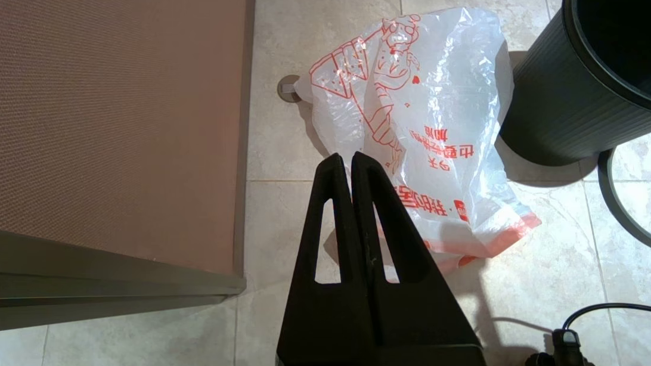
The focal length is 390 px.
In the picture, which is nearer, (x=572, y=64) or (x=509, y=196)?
(x=572, y=64)

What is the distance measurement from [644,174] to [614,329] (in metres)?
0.29

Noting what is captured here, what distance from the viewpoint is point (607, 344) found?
644 mm

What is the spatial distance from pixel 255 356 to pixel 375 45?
1.751 feet

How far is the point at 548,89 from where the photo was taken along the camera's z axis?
569 millimetres

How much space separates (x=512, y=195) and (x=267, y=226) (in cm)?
41.3

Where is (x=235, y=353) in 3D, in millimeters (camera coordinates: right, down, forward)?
(-145, 271, 613)

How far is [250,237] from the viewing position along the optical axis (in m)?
0.66

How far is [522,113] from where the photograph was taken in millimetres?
659

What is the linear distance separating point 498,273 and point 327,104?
40.6cm

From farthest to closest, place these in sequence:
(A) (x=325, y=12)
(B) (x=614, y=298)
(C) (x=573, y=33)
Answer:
(A) (x=325, y=12), (B) (x=614, y=298), (C) (x=573, y=33)

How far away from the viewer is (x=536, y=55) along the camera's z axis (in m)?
0.59

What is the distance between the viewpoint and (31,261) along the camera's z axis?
0.570ft

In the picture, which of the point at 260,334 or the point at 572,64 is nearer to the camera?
the point at 572,64

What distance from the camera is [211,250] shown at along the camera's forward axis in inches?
19.68

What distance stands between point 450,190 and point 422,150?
74 mm

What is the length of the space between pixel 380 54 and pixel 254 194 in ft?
1.03

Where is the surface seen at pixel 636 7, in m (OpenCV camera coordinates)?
(0.462, -0.261, 0.592)

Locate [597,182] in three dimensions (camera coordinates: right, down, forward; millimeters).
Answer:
(492, -2, 719)

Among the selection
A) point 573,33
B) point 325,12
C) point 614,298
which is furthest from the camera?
point 325,12

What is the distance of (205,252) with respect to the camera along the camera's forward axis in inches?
18.87

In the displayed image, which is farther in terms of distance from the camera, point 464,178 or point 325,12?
point 325,12

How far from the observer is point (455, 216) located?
55.3 cm
